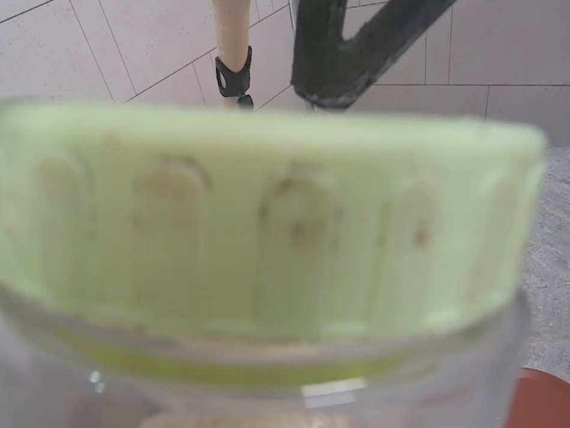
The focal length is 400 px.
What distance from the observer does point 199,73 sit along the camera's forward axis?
0.672 m

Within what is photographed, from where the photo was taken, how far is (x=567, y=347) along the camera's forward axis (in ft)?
1.171

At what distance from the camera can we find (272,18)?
0.770 metres

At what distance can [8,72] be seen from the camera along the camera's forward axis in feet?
1.517

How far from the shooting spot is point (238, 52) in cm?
44.0

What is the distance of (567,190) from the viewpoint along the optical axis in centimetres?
52.2

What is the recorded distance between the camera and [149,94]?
1.999ft

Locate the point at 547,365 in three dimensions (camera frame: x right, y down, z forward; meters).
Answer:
(0.215, 0.120, 0.346)

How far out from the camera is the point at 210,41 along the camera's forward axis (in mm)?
677

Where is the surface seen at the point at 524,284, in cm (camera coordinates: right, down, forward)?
(23.4, 6.9, 42.1)

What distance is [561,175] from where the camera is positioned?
1.796ft

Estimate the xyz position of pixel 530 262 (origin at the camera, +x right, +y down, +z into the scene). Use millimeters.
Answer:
(248, 50, 442)
